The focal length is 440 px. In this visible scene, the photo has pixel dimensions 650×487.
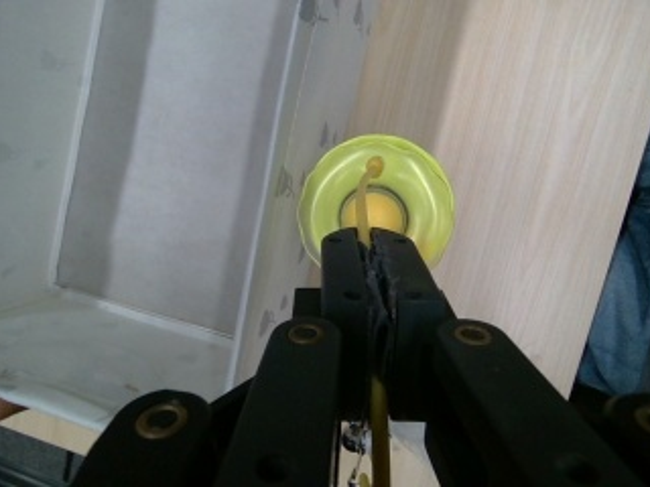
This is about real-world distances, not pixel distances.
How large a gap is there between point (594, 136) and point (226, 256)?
0.35 metres

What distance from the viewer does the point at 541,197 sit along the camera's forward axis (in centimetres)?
39.1

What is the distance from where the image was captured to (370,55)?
40.7 cm

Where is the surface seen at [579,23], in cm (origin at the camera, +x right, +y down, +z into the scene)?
(22.0, -19.0, 37.7)

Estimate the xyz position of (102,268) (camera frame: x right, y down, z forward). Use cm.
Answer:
(-23.4, 2.7, 46.2)

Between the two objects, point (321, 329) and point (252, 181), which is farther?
point (252, 181)

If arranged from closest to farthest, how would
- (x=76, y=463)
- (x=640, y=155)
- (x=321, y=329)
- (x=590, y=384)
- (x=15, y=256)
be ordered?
(x=321, y=329)
(x=640, y=155)
(x=15, y=256)
(x=590, y=384)
(x=76, y=463)

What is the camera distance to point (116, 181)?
45.3cm

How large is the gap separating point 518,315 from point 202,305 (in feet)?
1.00

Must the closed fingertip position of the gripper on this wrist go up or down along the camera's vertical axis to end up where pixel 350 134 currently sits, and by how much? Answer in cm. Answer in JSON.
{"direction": "up", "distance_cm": 10.9}

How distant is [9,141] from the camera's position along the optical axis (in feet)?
1.27

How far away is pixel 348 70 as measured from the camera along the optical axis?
0.35m

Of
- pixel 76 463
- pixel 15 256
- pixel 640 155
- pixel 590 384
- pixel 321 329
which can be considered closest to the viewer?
pixel 321 329

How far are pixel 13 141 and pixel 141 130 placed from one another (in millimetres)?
110

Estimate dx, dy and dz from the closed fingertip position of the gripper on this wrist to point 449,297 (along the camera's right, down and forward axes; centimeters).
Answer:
(10.7, 4.3, 29.7)

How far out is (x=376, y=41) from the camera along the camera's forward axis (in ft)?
1.33

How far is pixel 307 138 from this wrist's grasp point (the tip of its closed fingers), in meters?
0.18

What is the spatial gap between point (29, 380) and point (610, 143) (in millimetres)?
485

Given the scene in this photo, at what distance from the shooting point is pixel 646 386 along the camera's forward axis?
41.8cm

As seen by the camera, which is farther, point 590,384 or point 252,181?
point 590,384

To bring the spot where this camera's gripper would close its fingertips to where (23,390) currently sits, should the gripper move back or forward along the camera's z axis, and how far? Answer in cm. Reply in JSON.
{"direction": "forward", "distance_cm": 16.1}

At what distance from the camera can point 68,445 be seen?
493 mm

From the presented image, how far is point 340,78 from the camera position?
1.067 feet

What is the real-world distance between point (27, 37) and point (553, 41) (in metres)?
0.46

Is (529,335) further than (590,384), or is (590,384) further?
(590,384)

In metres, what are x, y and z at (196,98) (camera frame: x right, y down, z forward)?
(-0.127, -0.143, 0.433)

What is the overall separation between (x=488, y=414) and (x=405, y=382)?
0.097 ft
